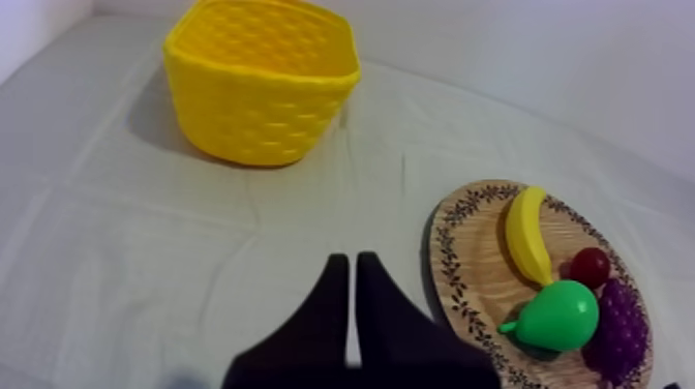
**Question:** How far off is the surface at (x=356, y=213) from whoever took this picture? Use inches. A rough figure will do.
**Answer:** about 16in

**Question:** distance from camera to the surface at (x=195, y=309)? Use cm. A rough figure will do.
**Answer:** about 28cm

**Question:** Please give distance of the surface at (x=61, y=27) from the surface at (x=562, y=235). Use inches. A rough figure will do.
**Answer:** about 33in

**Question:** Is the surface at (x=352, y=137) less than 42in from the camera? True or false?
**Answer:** true

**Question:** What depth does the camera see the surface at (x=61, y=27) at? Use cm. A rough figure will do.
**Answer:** about 50cm

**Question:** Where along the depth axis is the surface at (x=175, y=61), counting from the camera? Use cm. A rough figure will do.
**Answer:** about 32cm

